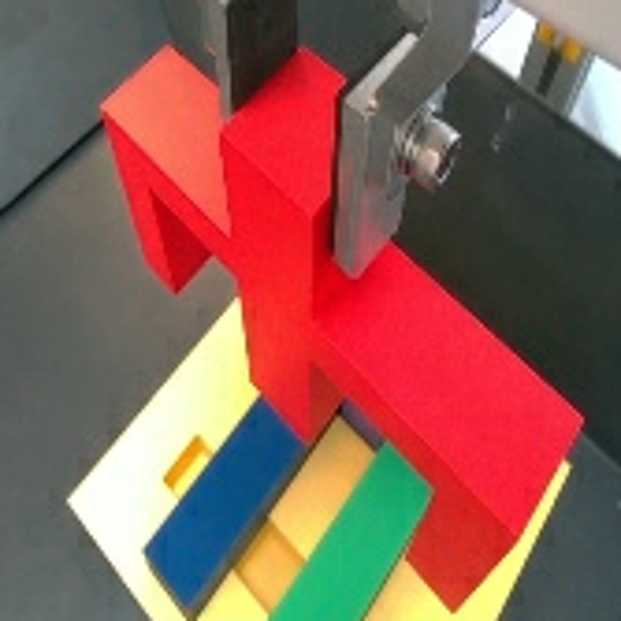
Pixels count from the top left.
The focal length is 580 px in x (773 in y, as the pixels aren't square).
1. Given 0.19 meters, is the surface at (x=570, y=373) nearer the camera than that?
nope
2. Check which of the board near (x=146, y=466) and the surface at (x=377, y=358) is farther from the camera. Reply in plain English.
That would be the board near (x=146, y=466).
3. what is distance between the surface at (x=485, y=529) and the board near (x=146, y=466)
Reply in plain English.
I get 0.267 meters.
